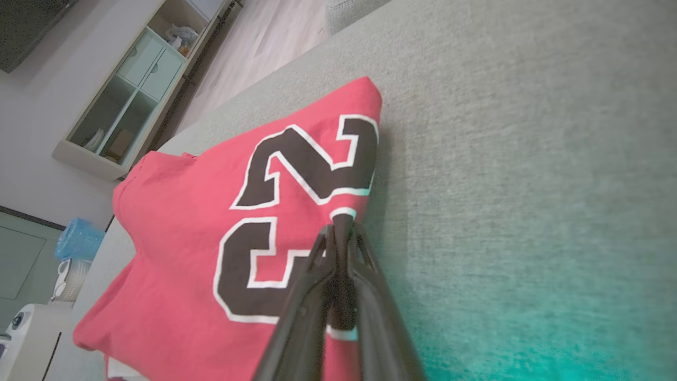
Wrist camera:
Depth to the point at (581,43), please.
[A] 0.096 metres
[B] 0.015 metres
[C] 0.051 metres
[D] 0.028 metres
A

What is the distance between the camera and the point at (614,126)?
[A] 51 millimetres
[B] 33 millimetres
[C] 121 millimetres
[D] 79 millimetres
D

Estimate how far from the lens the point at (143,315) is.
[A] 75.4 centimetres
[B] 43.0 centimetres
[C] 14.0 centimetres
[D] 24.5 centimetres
C

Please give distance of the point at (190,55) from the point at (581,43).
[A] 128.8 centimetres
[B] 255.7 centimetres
B

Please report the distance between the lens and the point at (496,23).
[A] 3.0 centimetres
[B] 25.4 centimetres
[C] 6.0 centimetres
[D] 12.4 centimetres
D

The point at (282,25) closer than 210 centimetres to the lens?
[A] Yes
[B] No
A

